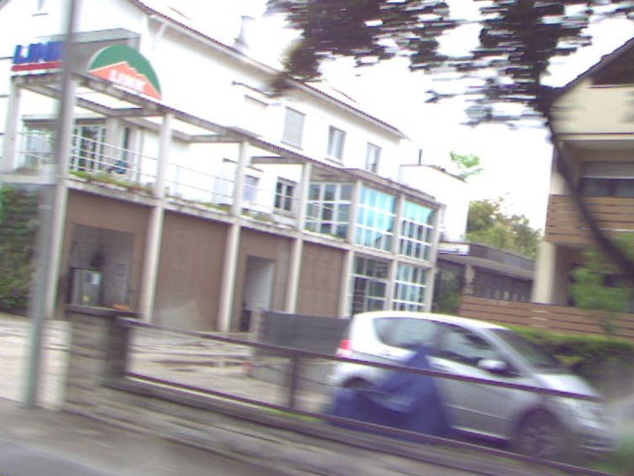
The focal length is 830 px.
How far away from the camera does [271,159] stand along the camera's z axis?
3240 cm

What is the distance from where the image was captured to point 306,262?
32.0m

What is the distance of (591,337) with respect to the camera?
18.7 metres

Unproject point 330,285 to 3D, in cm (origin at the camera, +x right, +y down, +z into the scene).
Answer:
(58, 184, 3324)

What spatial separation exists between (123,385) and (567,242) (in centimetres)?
1392

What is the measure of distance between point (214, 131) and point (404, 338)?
55.0 ft

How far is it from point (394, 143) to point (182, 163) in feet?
44.8

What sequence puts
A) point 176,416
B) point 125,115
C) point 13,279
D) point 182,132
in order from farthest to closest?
1. point 182,132
2. point 125,115
3. point 13,279
4. point 176,416

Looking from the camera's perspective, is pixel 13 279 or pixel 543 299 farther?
pixel 13 279

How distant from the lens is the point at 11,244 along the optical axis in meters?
24.3

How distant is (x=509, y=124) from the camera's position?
5873mm

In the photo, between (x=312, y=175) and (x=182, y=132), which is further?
(x=312, y=175)

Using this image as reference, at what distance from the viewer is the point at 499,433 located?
978 centimetres

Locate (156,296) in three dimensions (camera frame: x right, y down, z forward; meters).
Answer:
(-4.89, 1.76, 26.40)

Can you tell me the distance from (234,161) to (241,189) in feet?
12.7

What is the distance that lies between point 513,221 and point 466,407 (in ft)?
128

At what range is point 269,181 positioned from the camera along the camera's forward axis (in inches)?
1336

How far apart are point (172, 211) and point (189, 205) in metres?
1.00

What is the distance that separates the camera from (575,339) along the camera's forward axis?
1745 centimetres

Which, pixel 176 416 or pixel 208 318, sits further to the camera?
pixel 208 318

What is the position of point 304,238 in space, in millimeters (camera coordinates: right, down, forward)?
(-393, 25, 31424)

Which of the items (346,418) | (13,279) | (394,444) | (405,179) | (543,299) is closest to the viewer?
(394,444)

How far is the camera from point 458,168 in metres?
43.3
